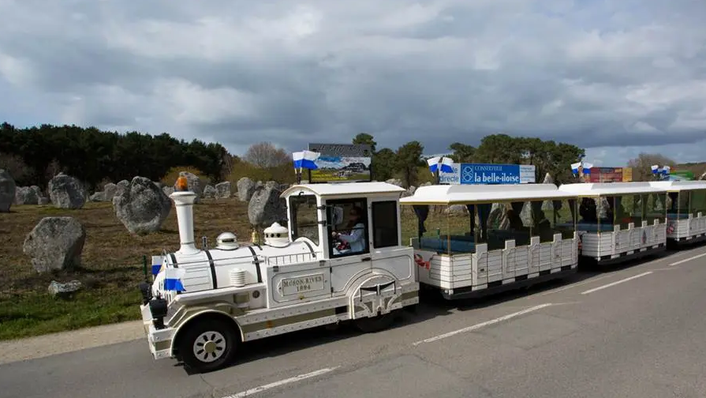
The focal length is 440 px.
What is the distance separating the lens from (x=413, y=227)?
9444 mm

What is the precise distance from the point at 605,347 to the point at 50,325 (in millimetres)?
8915

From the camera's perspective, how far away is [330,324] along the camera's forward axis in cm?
689

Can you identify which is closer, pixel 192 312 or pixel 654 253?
pixel 192 312

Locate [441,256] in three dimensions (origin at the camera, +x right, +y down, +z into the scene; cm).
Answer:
(168, 109, 837)

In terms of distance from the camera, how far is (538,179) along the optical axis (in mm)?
36352

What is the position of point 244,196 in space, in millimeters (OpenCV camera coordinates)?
(-9092, -229, 36614)

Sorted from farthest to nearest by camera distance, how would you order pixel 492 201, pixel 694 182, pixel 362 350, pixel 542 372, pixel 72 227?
pixel 694 182 → pixel 72 227 → pixel 492 201 → pixel 362 350 → pixel 542 372

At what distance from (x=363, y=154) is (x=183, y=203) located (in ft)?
10.1

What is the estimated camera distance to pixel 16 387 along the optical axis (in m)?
5.39

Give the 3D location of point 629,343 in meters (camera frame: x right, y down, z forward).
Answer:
(3.87, 2.02, 6.15)

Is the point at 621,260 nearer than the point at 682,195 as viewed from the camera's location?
Yes

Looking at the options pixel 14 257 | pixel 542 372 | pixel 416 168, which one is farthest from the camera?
pixel 416 168

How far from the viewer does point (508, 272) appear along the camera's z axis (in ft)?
29.6

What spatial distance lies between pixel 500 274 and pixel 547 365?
3.47 m

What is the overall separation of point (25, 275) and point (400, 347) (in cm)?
954

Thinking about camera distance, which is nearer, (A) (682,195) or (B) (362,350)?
(B) (362,350)

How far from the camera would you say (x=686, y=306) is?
797 cm

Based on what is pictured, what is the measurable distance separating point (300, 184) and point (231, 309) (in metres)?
2.22

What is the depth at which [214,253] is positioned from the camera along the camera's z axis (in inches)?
255

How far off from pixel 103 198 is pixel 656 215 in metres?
42.4

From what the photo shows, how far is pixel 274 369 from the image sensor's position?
225 inches

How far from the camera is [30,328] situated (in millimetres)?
7566
